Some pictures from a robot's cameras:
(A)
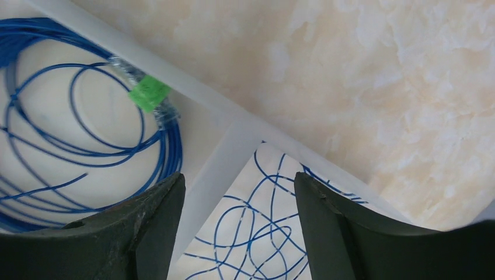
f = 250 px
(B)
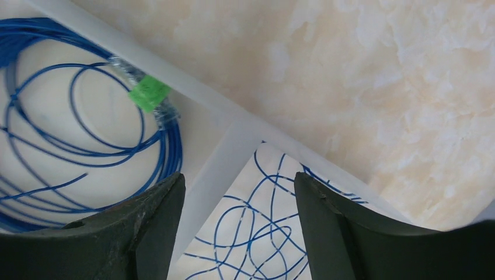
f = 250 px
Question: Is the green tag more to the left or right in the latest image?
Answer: left

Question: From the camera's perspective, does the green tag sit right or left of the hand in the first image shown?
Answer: left

